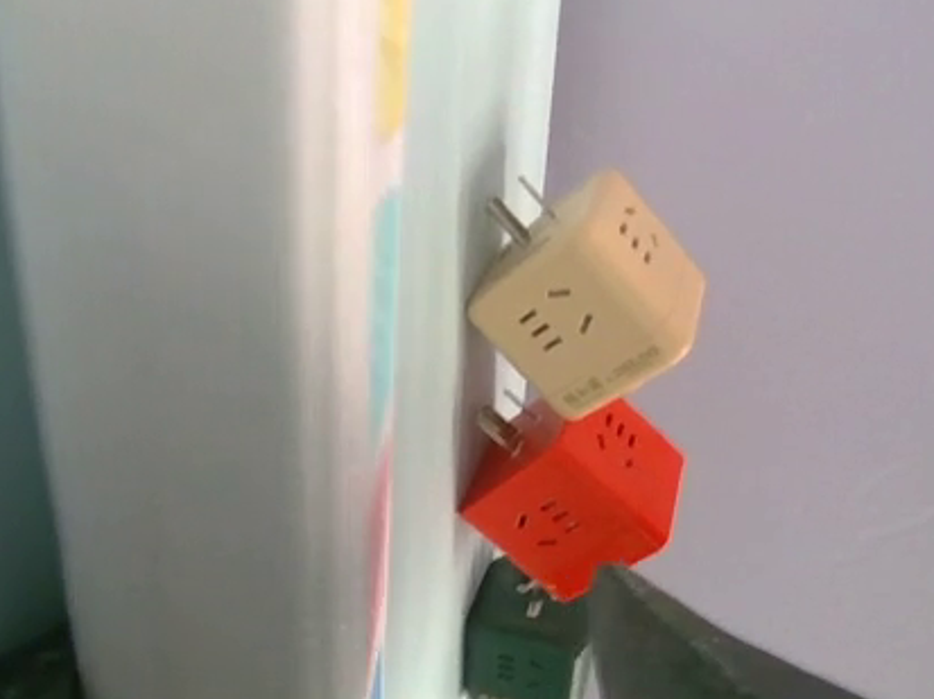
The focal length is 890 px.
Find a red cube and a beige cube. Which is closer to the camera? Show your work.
Red cube: pixel (577, 505), depth ≈ 33.7 cm
Beige cube: pixel (589, 299), depth ≈ 29.1 cm
Depths: 29.1 < 33.7
Closer to the camera: beige cube
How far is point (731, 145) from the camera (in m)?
0.404
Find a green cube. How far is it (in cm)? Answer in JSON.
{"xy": [525, 652], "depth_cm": 41.1}
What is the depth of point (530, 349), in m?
0.310
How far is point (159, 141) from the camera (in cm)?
7.2
